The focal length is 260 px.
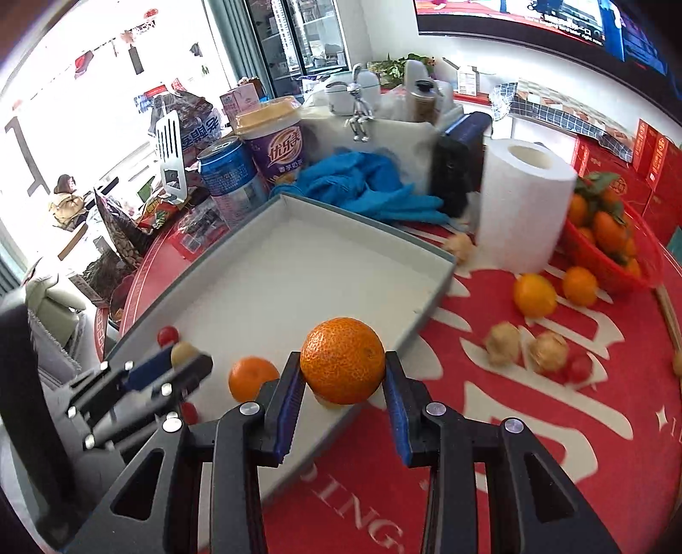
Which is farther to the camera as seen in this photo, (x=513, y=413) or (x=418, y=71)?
(x=418, y=71)

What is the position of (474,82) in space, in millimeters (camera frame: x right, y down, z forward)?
(764, -1223, 1031)

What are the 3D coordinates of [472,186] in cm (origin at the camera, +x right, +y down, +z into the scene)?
(11.1, -9.1, 19.5)

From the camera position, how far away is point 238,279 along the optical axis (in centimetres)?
24.9

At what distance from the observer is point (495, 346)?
0.483 ft

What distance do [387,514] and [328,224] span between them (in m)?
0.249

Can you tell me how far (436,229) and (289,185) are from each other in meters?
0.177

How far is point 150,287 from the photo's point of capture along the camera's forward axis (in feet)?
0.944

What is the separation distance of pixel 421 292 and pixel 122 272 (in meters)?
0.549

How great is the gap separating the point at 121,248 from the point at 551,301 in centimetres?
59.3

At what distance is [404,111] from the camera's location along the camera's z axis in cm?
20.2

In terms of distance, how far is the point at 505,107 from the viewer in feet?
2.939

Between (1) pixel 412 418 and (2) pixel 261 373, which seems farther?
(2) pixel 261 373

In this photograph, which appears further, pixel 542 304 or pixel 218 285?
pixel 218 285

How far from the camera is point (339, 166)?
0.254m

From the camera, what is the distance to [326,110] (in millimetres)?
270

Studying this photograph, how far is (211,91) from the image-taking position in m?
1.579

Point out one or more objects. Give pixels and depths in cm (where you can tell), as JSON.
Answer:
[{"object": "tomato", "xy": [580, 367]}, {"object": "mandarin orange", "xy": [342, 360], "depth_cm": 9.5}, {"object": "paper roll", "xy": [522, 205], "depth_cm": 15.1}]
